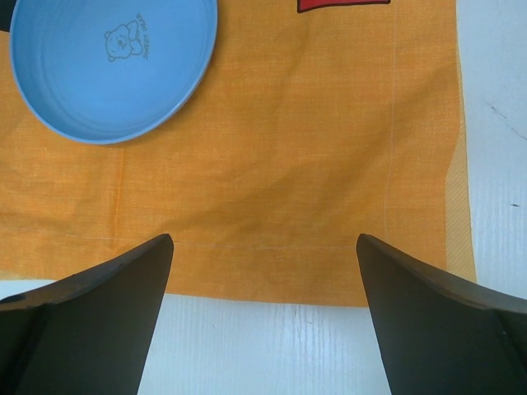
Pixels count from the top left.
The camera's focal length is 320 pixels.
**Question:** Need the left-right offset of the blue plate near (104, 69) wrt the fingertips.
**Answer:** left: 0.15m

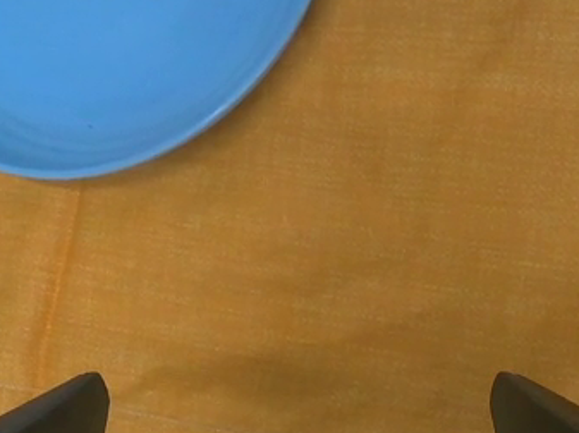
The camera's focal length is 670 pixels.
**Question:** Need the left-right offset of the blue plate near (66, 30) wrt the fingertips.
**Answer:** left: 0.10m

